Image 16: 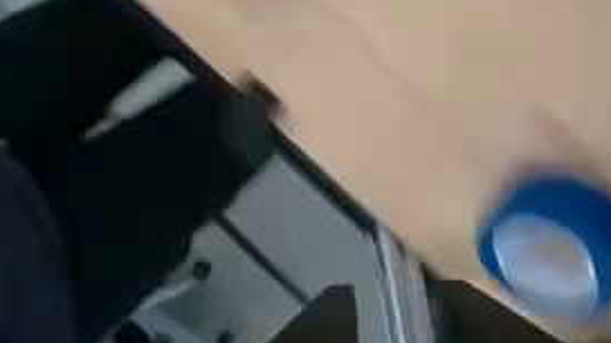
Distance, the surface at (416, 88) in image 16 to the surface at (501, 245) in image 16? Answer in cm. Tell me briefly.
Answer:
approx 7.5 cm
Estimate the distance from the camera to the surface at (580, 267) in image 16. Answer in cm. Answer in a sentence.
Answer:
The depth is 27.8 cm.
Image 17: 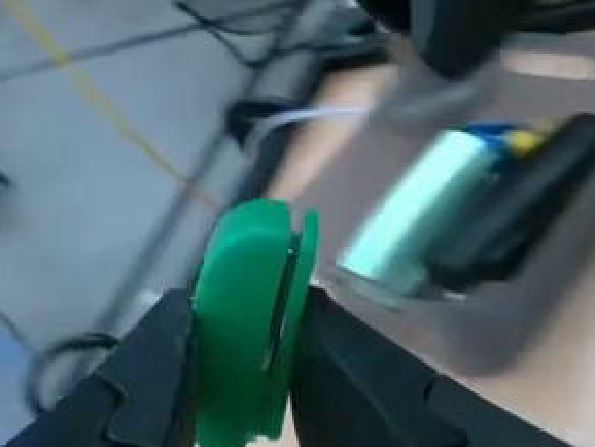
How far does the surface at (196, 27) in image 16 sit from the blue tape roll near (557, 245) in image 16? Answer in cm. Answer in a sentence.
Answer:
The distance is about 21.3 cm.
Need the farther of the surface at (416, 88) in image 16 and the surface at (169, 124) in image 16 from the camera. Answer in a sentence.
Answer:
The surface at (169, 124) in image 16 is more distant.
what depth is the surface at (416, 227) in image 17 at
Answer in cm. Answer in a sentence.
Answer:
The camera is 41.3 cm from the surface at (416, 227) in image 17.
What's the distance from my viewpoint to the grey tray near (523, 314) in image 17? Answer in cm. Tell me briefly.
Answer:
36.9 cm from the camera.
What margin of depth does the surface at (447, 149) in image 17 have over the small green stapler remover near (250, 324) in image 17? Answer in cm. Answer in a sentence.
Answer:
It's 33.2 cm deeper.
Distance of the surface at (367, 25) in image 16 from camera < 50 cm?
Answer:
yes
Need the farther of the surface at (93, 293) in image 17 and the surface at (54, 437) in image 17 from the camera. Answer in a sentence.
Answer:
The surface at (93, 293) in image 17 is further away.
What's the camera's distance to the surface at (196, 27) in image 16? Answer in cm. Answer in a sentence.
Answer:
It's about 38.3 cm away.
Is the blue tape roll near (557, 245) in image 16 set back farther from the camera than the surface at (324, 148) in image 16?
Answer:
no
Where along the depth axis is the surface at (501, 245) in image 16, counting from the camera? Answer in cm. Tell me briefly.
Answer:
Approximately 29.8 cm.
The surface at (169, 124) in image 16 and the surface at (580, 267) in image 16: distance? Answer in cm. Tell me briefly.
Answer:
57.0 cm
